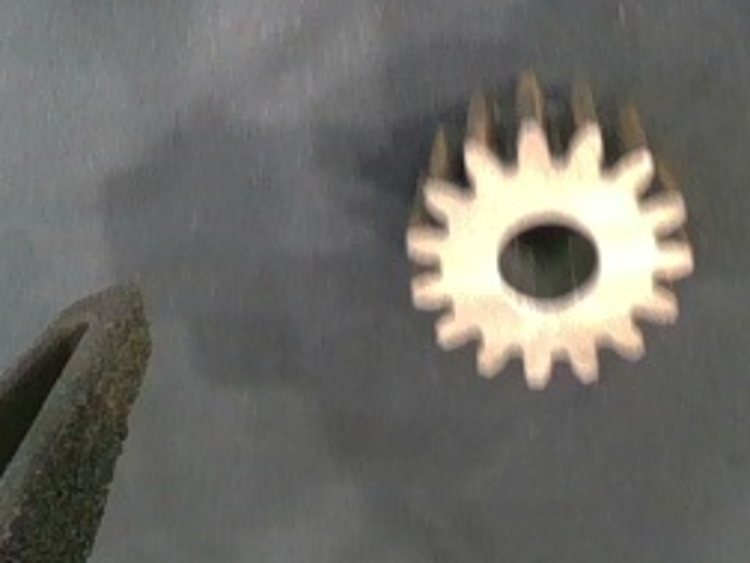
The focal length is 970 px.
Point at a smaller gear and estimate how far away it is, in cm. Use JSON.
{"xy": [552, 254], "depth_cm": 15.0}
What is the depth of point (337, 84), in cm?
15.7
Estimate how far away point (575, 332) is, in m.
0.151
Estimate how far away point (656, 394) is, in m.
0.186
